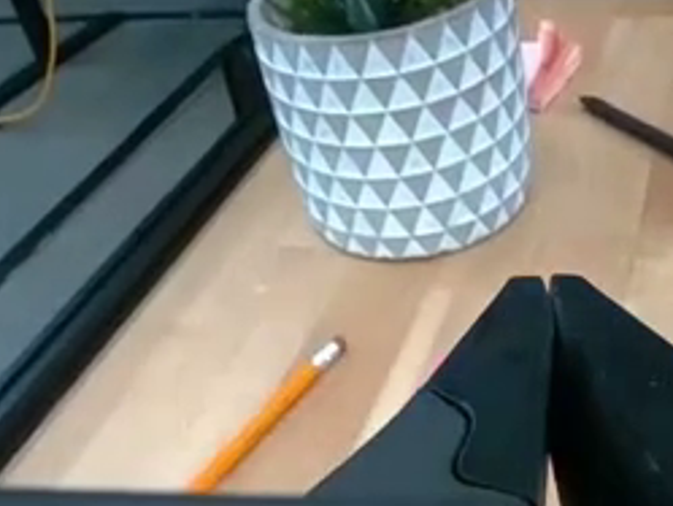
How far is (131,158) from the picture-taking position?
2312 millimetres

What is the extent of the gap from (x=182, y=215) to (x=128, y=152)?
6.214 ft

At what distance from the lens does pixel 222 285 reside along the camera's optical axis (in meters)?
0.46

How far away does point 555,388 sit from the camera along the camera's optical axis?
8.4cm

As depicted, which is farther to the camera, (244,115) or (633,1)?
(633,1)

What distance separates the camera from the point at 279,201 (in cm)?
51.4

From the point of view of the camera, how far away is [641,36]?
1.922ft

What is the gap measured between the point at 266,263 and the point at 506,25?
0.17m

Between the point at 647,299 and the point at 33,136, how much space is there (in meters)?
2.38

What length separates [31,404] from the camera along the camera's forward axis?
1.341 feet

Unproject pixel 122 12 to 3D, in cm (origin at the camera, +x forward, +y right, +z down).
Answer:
(319.0, -76.2, -87.1)

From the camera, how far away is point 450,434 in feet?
0.22

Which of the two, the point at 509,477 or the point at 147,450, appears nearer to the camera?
the point at 509,477

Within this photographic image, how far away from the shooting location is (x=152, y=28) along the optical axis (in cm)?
300.5

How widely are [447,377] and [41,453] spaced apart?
13.88 inches

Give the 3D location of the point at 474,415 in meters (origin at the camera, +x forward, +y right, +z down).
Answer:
(0.069, 0.011, 0.013)

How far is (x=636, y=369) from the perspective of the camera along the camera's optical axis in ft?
0.25

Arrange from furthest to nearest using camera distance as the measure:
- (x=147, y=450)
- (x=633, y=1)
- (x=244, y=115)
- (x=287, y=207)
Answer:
1. (x=633, y=1)
2. (x=244, y=115)
3. (x=287, y=207)
4. (x=147, y=450)

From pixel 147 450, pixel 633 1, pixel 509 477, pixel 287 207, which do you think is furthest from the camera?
pixel 633 1

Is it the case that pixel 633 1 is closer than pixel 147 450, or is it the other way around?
pixel 147 450

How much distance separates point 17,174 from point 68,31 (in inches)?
38.19

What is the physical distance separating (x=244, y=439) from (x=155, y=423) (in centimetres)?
4.8

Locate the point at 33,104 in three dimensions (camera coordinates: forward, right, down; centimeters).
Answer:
(270.1, -89.6, -45.0)
